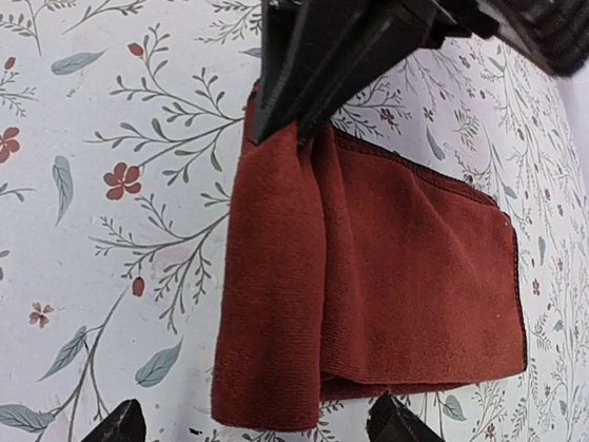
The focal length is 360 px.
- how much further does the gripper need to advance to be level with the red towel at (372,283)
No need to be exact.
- 9 cm.
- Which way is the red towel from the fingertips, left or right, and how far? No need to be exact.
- 6 cm right.
